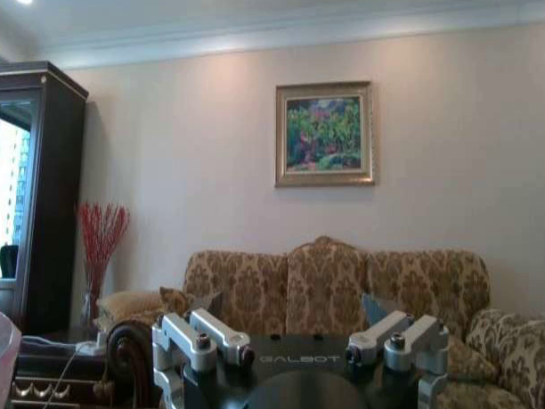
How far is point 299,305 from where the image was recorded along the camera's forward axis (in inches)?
74.99

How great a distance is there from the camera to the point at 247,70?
100.25 inches

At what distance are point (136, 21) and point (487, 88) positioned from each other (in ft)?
9.725

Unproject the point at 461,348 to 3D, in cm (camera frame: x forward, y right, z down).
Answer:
(140.0, 93.2, 53.3)

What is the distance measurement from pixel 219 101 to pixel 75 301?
179.3 cm

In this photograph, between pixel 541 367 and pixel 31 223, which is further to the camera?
pixel 31 223

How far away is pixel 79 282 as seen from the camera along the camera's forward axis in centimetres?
249.4

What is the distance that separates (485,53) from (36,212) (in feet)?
11.782

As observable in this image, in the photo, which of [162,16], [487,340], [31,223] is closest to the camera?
[487,340]

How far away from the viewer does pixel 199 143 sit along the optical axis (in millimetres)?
2518

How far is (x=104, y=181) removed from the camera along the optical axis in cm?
259.3

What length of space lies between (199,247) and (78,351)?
985 mm

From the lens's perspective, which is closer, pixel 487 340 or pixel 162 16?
pixel 487 340

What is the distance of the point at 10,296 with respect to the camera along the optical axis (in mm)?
2106

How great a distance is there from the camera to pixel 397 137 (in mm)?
2287

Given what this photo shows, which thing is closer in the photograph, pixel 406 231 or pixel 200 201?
pixel 406 231

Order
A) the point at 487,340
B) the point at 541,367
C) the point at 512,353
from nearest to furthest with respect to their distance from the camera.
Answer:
the point at 541,367 → the point at 512,353 → the point at 487,340

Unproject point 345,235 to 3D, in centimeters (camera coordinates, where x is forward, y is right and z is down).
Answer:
(224.1, 56.5, 18.1)

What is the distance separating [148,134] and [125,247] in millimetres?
771

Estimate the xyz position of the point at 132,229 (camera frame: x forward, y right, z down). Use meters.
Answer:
(2.492, -1.205, 0.161)

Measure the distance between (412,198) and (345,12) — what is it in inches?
51.14

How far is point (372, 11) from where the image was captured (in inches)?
95.48

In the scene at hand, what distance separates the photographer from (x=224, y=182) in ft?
8.009
